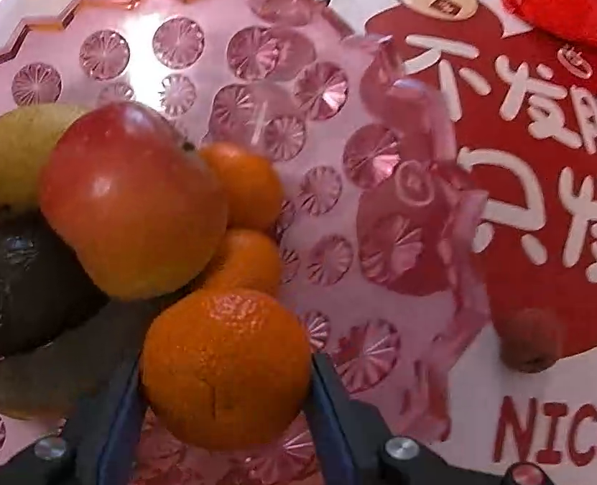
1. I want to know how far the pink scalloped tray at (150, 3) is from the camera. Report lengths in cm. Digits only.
20.5
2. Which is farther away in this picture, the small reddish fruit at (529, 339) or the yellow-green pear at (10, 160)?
small reddish fruit
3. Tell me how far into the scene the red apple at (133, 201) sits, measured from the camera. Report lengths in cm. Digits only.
12.0
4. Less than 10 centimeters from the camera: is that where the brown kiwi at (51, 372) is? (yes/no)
no
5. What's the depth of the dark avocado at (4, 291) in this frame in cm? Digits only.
13.7
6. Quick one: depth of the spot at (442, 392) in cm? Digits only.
12.0
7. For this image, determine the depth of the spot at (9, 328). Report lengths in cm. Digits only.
13.8
